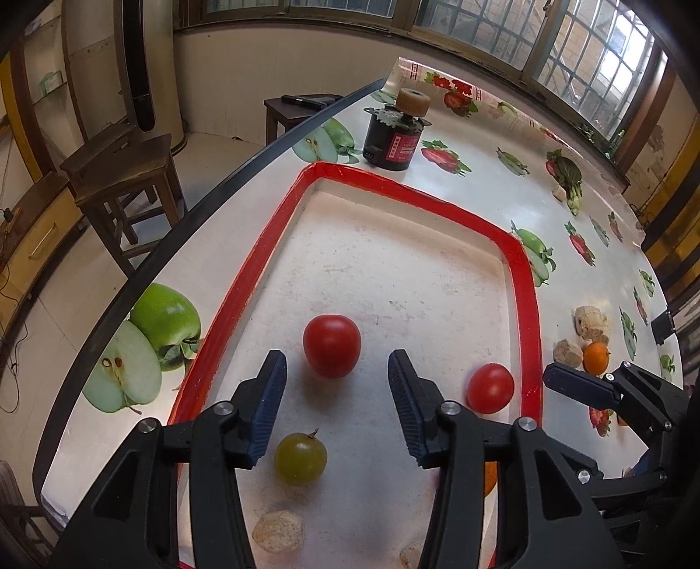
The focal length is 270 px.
<question>Is the spot at (290, 493) more than 7.5 inches from where the picture was taken? Reply YES or NO.</question>
<answer>NO</answer>
<question>Is the green grape seen at (301, 457) more than 6 inches from where the picture was taken? Reply YES or NO.</question>
<answer>NO</answer>
<question>Is the spot at (145, 154) more than 20 inches from where the picture was taken? Reply YES or NO.</question>
<answer>YES</answer>
<question>Is the spot at (267, 425) more than 2 inches from where the picture was taken? Reply YES or NO.</question>
<answer>YES</answer>
<question>Is the red-rimmed tray seen at (523, 279) more than 6 inches from where the picture was taken? Reply YES or NO.</question>
<answer>YES</answer>
<question>Is the red tomato seen at (332, 345) more than 2 inches from where the picture was taken? Reply YES or NO.</question>
<answer>YES</answer>
